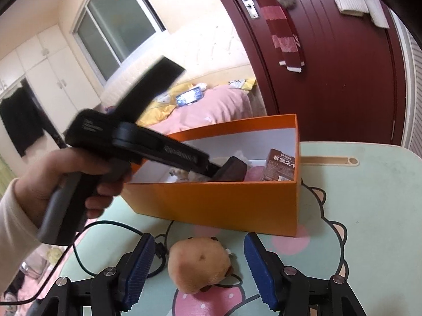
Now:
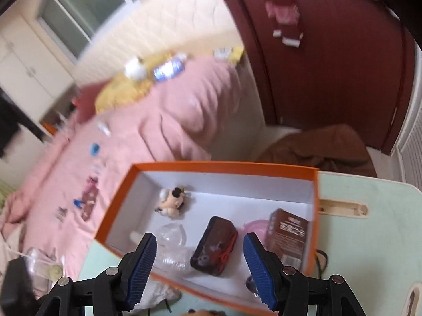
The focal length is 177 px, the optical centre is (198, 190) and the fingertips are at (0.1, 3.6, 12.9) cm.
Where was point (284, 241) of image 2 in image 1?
[279, 167]
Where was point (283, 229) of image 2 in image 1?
[277, 160]
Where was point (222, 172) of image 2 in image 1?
[225, 133]
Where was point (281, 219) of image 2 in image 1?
[275, 154]
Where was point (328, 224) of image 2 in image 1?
[320, 171]
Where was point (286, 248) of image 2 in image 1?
[280, 172]
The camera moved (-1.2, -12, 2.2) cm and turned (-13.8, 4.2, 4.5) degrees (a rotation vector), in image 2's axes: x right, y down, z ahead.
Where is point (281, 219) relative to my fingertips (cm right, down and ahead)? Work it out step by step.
Match in image 1: (275, 154)
Lens distortion: small
Without the rotation = (275, 154) rotated by (13.8, -4.2, -4.5) degrees = (261, 102)
Shift in y = 102 − 219 = -117 px
Pixels from centre = 102 − 190 = -88 px
Depth = (focal length × move down − pixels from centre × move ahead) / shift = (177 × (-12) − (-88) × 2.2) / (-117) = (-2124 − (-193.6)) / (-117) = -1930.4 / (-117) = 16.5 cm
Right of the camera ≈ 8.5 cm
Down from the camera ≈ 3.0 cm
From the fingertips = (right, down, depth) − fingertips = (8.5, 3.0, 16.5) − (0.1, 3.6, 12.9) = (8.4, -0.6, 3.6) cm
If I closed now, would that point be between the fingertips? no
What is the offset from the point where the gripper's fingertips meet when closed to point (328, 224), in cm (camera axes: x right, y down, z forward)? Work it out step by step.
Match in image 1: (320, 171)
Lens distortion: too large to triangulate
Depth by eye ≈ 16.1 cm
Right of the camera ≈ 14.9 cm
Down from the camera ≈ 3.9 cm
From the fingertips = (right, down, depth) − fingertips = (14.9, 3.9, 16.1) − (0.1, 3.6, 12.9) = (14.8, 0.3, 3.2) cm
If I closed now, would that point be between the fingertips? no
